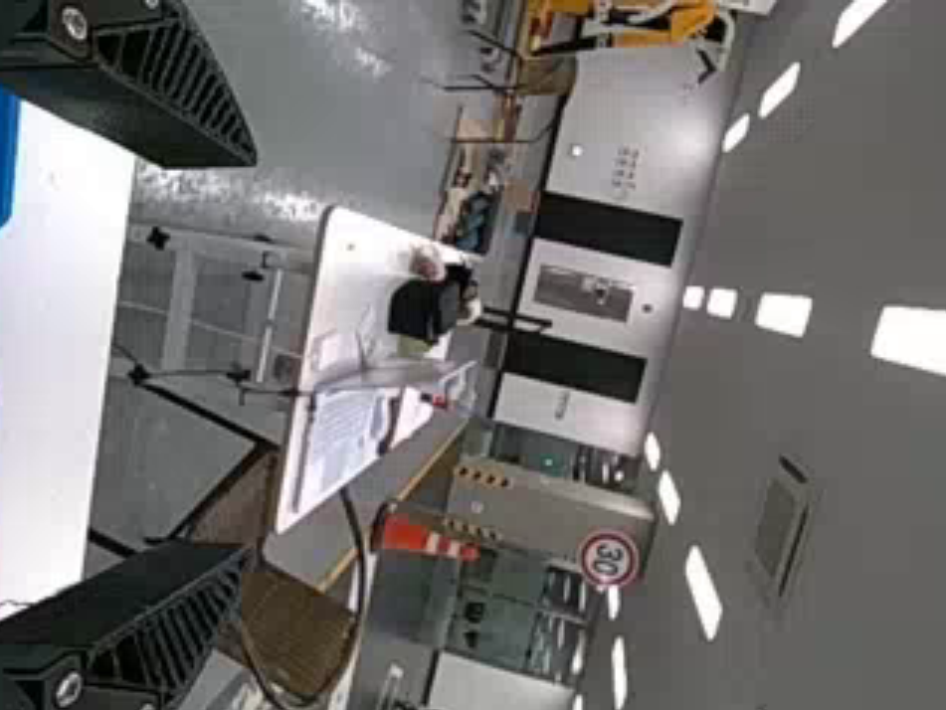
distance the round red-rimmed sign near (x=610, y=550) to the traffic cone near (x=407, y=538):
1.59 metres
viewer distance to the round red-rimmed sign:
5.09 metres
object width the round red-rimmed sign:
0.44 metres
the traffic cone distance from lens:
4.90 metres
